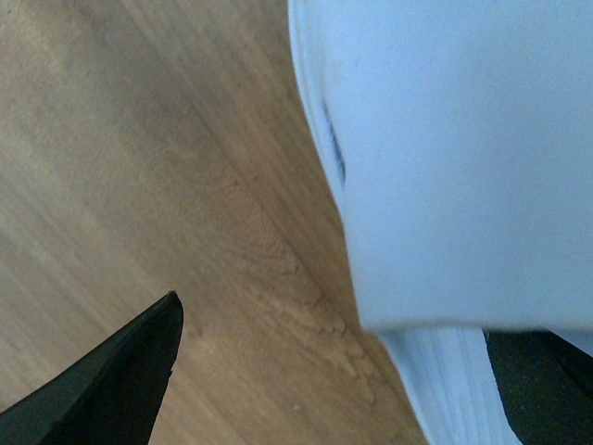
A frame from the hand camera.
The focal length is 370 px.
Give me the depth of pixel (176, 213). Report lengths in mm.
160 millimeters
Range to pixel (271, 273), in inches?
6.2 inches
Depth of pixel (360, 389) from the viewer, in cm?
17.2 centimeters
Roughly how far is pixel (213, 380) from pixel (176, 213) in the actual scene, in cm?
10.0 centimeters
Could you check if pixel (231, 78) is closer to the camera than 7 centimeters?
no
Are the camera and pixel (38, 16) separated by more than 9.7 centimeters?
yes
